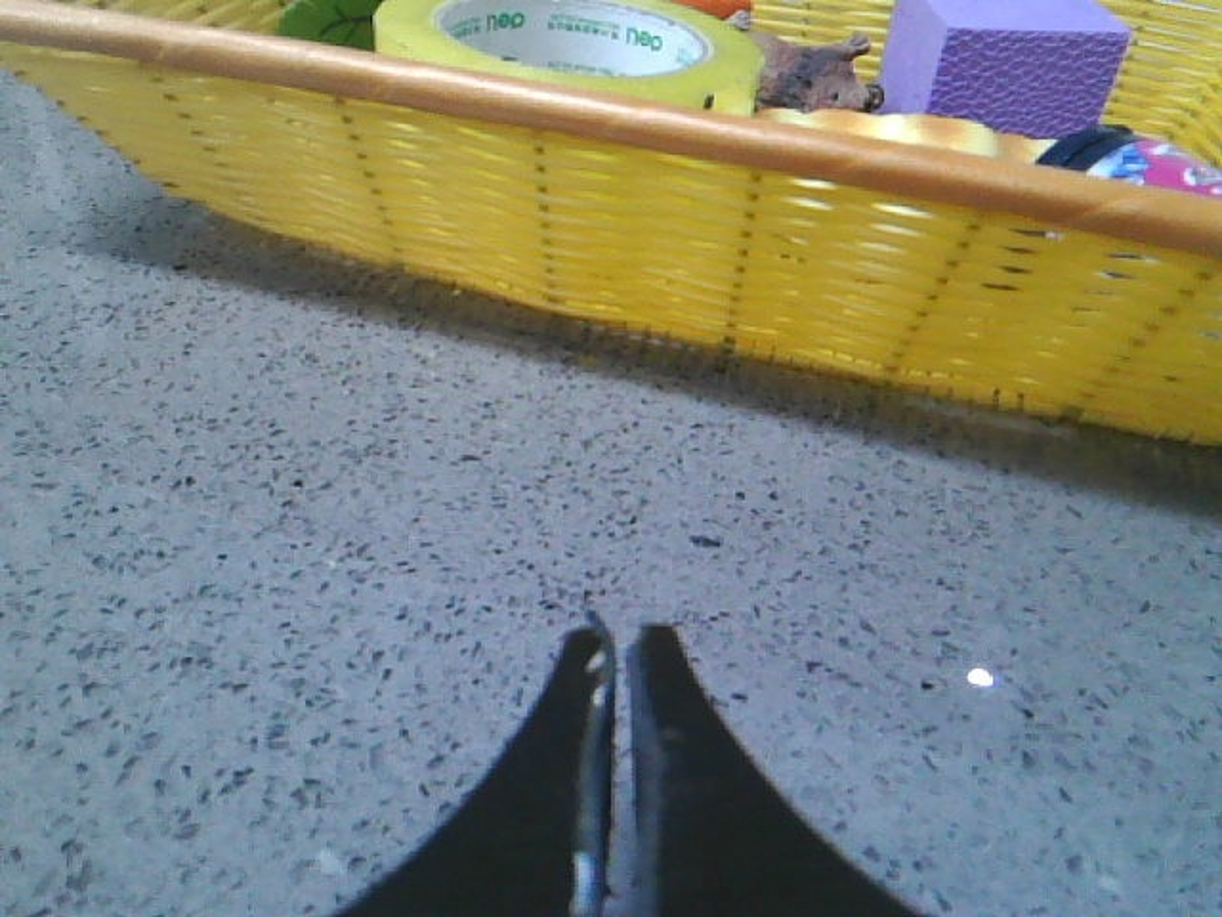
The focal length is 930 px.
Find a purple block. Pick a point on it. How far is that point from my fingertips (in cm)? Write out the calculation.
Where the fingertips would meet: pixel (623, 692), depth ≈ 11.7 cm
Purple block: pixel (1003, 65), depth ≈ 30.4 cm
Forward = object depth − fingertip depth = 30.4 − 11.7 = 18.7 cm
Right of the fingertips ≈ 12.3 cm
Down from the fingertips ≈ -15.2 cm
Straight-line distance = √(forward² + right² + down²) = √(18.7² + 12.3² + (-15.2)²) = 27.1 cm
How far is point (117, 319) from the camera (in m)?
0.229
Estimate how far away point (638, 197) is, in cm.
19.4
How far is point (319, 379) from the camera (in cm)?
21.9
